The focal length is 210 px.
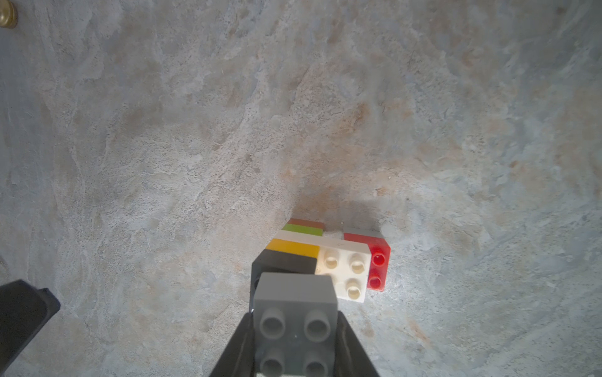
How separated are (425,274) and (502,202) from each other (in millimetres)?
78

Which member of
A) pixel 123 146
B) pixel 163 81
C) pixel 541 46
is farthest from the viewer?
pixel 123 146

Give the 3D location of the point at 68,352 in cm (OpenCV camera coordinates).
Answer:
(-32.1, 20.4, 30.2)

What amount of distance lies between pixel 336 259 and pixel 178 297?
0.20 m

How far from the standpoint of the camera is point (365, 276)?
5.50 inches

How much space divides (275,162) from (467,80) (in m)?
0.16

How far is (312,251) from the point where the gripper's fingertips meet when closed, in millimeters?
47

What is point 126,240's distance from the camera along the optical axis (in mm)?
249

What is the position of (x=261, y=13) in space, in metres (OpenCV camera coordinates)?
(-0.026, -0.148, 0.181)

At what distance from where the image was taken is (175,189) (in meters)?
0.22

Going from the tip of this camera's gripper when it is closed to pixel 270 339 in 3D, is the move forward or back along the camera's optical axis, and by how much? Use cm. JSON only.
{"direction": "back", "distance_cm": 2.0}

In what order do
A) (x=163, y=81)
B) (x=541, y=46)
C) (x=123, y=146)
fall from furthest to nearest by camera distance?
(x=123, y=146) > (x=163, y=81) > (x=541, y=46)

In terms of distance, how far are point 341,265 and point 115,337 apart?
1.060ft

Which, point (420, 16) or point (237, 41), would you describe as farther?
point (237, 41)

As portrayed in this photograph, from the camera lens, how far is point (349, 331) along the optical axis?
78mm

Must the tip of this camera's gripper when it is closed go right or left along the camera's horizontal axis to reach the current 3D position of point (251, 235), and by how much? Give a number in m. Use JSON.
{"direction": "left", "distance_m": 0.041}

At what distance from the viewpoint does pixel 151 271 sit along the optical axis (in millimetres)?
248

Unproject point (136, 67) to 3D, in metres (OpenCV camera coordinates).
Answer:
(-0.156, -0.124, 0.213)

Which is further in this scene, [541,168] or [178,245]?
[178,245]

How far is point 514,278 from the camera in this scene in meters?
0.17

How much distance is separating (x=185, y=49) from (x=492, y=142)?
0.27m

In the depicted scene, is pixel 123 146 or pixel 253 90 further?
pixel 123 146

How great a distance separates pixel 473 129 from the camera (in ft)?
0.53

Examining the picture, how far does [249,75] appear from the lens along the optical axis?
19.1cm

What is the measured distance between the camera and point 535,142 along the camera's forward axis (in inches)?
6.09

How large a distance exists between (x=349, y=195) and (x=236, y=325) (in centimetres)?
17.9

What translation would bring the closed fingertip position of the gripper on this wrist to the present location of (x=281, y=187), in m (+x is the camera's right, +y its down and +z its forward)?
(-0.011, -0.061, 0.104)
